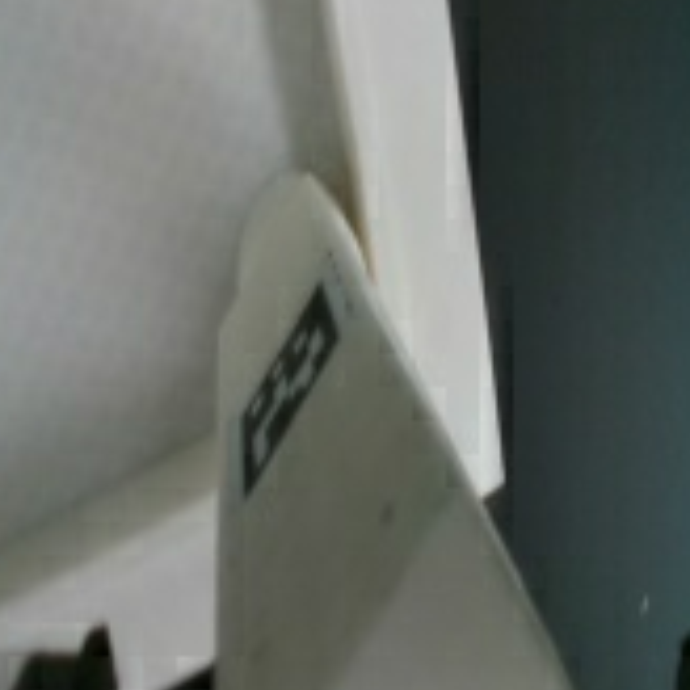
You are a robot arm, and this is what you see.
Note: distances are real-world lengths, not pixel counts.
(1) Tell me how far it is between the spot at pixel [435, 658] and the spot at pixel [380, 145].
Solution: I get 4.4 inches.
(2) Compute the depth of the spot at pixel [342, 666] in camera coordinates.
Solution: Looks like 2.4 inches.
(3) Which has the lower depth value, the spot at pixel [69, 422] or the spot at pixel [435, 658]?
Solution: The spot at pixel [435, 658] is in front.
